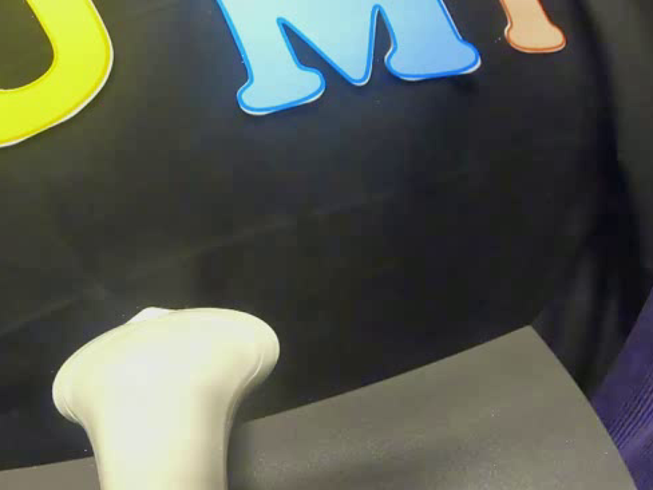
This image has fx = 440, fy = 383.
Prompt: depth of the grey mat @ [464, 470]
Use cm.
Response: 14.4cm.

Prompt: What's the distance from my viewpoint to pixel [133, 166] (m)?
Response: 0.537m.

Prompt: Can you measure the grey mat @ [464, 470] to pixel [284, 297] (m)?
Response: 0.594m.

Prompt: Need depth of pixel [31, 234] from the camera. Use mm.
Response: 503mm.

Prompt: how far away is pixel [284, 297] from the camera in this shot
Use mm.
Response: 723mm.

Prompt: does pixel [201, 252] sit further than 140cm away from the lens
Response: Nope.

